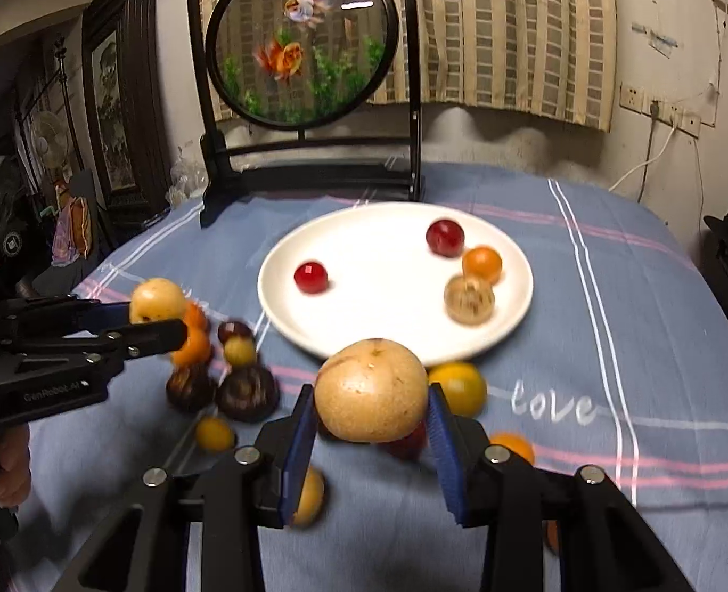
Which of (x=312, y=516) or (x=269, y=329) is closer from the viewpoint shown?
(x=312, y=516)

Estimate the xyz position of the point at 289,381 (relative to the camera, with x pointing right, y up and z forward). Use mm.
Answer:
(-57, -65, 241)

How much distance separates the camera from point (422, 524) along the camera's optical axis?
151mm

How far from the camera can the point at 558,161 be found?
858 millimetres

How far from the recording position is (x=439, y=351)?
0.244 m

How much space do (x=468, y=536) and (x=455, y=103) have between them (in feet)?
3.533

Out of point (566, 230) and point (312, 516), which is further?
point (566, 230)

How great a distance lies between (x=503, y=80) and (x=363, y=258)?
0.779 metres

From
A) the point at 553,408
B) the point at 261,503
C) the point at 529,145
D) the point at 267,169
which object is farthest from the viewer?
the point at 529,145

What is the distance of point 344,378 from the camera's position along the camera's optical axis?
0.102m

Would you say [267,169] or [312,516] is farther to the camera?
[267,169]

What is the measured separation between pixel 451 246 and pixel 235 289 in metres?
0.234

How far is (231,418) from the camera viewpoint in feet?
0.685

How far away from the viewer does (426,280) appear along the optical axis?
31.9 cm

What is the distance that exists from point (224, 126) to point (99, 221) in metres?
1.085

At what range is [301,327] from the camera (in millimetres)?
274

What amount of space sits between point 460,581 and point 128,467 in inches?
9.60

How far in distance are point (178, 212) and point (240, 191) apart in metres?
0.132

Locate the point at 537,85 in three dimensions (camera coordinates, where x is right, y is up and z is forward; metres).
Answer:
(0.447, 0.561, 0.642)

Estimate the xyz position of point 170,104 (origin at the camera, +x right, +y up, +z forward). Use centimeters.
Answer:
(-94.8, 94.3, 118.8)

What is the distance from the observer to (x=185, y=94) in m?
1.142

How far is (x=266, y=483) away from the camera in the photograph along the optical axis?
6.7cm

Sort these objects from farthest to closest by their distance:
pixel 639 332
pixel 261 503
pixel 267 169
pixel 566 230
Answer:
pixel 267 169
pixel 566 230
pixel 639 332
pixel 261 503
